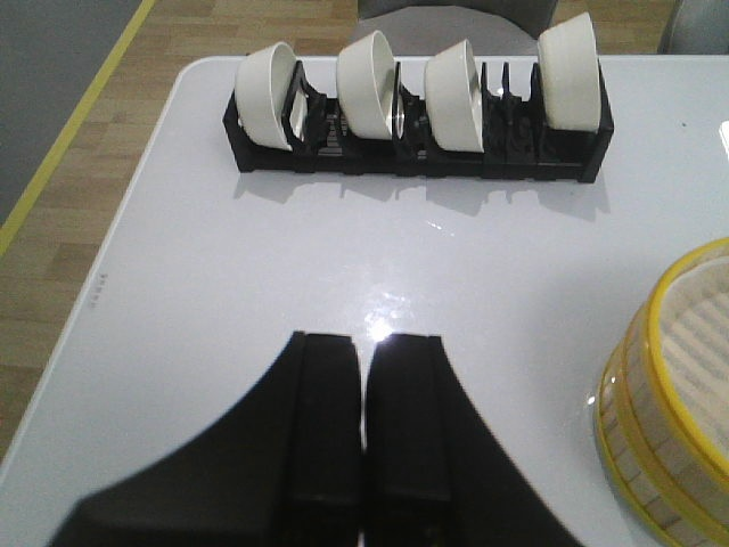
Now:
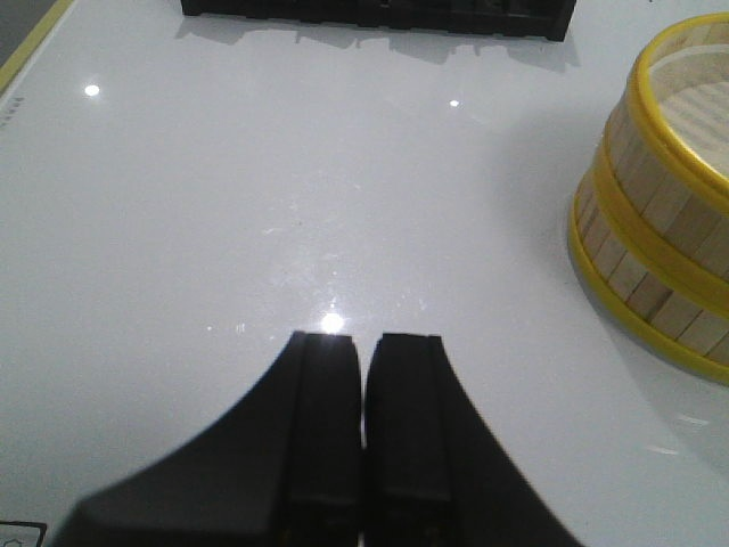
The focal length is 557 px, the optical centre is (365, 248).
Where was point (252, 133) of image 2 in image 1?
[305, 307]
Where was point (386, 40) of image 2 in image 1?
[423, 189]
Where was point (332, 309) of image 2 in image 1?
hidden
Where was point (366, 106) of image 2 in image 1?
[405, 270]
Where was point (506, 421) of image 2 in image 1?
out of view
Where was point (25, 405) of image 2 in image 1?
out of view
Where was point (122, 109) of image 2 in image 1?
[192, 284]
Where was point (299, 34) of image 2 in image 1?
[342, 187]
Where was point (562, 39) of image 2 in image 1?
[592, 180]
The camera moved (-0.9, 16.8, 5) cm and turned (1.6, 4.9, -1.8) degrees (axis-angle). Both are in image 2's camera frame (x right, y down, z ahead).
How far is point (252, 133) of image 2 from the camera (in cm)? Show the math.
In image 1: (305, 307)
Lens distortion: small
Corrected for the turn = (305, 307) rotated by (-1.6, -4.9, 1.8) degrees = (254, 321)
Shift in y = 321 - 133 = 188 px
Pixels from centre = 321 - 248 = 73 px
Depth = (focal length * move down - pixels from centre * move ahead) / shift = (557 * 16.8 - 73 * 5) / 188 = (9357.6 - 365) / 188 = 8992.6 / 188 = 47.8 cm
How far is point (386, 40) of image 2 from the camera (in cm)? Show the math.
In image 1: (423, 189)
Lens distortion: small
Corrected for the turn = (423, 189) rotated by (-1.6, -4.9, 1.8) degrees = (377, 206)
Shift in y = 206 - 40 = 166 px
Pixels from centre = 206 - 248 = -42 px
Depth = (focal length * move down - pixels from centre * move ahead) / shift = (557 * 16.8 - (-42) * 5) / 166 = (9357.6 - (-210)) / 166 = 9567.6 / 166 = 57.6 cm
